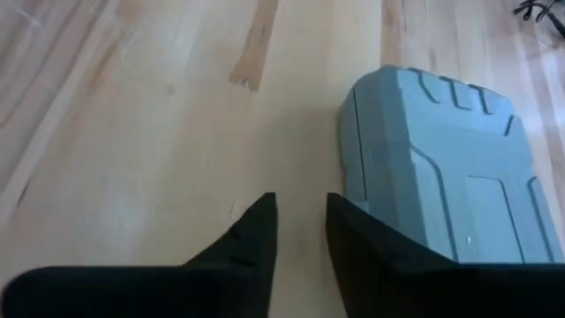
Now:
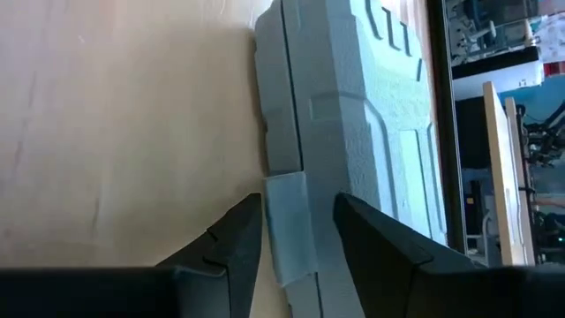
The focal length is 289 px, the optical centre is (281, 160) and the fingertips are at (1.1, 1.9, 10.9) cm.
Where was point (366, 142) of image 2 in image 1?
[410, 178]
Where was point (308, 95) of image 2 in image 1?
[370, 147]
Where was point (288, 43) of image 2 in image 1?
[357, 111]
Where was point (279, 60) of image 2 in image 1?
[352, 123]
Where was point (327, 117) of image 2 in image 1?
[381, 160]
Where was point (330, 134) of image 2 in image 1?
[383, 172]
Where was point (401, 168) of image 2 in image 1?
[465, 207]
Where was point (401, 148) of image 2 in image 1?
[467, 191]
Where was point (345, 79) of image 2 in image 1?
[392, 133]
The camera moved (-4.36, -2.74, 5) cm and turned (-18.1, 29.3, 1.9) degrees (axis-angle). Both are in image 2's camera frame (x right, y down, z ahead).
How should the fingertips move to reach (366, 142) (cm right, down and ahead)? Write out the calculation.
Same point in image 1: (410, 178)
Lens distortion: small
Without the rotation = (410, 178) rotated by (18.1, -29.3, -1.9) degrees = (254, 84)
Disparity in x = 254 - 366 = -112 px
Pixels from centre = 254 - 281 = -27 px
Depth = (focal length * move right - pixels from centre * move ahead) / disparity = (289 * (-4.36) - (-27) * 5) / (-112) = (-1260.04 - (-135)) / (-112) = -1125.04 / (-112) = 10.0 cm
Right of the camera = (x - centre x) * depth / focal length = (366 - 281) * 10.0 / 289 = 2.9 cm
Down from the camera = (y - centre y) * depth / focal length = (142 - 160) * 10.0 / 289 = -0.6 cm
Offset = (right, down, depth) - fingertips = (2.9, -0.6, 10.0) - (1.1, 1.9, 10.9) = (1.8, -2.5, -0.9) cm
Between the fingers? no
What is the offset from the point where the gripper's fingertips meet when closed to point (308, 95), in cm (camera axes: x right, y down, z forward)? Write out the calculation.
Same point in image 1: (370, 147)
Lens distortion: small
Without the rotation = (370, 147) rotated by (18.1, -29.3, -1.9) degrees = (216, 50)
Disparity in x = 216 - 308 = -92 px
Pixels from centre = 216 - 281 = -65 px
Depth = (focal length * move right - pixels from centre * move ahead) / disparity = (289 * (-4.36) - (-65) * 5) / (-92) = (-1260.04 - (-325)) / (-92) = -935.04 / (-92) = 10.2 cm
Right of the camera = (x - centre x) * depth / focal length = (308 - 281) * 10.2 / 289 = 1.0 cm
Down from the camera = (y - centre y) * depth / focal length = (95 - 160) * 10.2 / 289 = -2.3 cm
Offset = (right, down, depth) - fingertips = (1.0, -2.3, 10.2) - (1.1, 1.9, 10.9) = (-0.1, -4.2, -0.7) cm
Between the fingers? no
